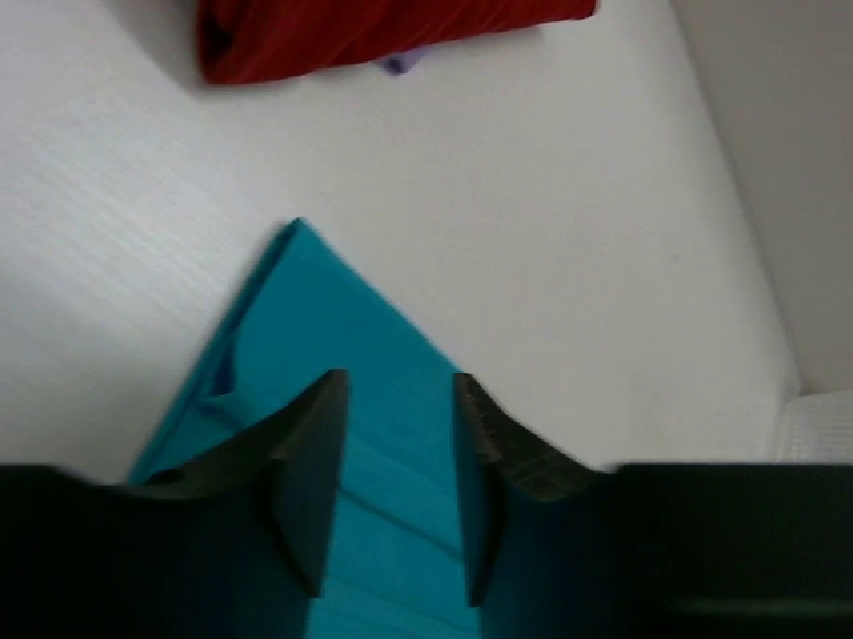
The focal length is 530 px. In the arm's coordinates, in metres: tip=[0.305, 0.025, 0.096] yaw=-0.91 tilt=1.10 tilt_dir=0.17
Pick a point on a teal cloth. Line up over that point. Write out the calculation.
Teal cloth: pixel (307, 318)
Spot straight below the gripper: (260, 368)
Error right in the picture ~ 0.021 m
Error up in the picture ~ 0.020 m
Picture right, in the arm's axes = (cos(yaw), sin(yaw)) = (cos(-0.91), sin(-0.91)) = (0.614, -0.790)
Picture up, in the arm's axes = (-sin(yaw), cos(yaw)) = (0.790, 0.614)
Move = error right * picture right + error up * picture up = 0.021 * (0.614, -0.790) + 0.020 * (0.790, 0.614) = (0.029, -0.004) m
Goal = tip + move = (0.305, 0.025) + (0.029, -0.004) = (0.334, 0.021) m
Length of the move = sqrt(0.029**2 + (-0.004)**2) = 0.029 m
Lined up before moving (within 0.02 m)? 0.029 >= 0.02, so no
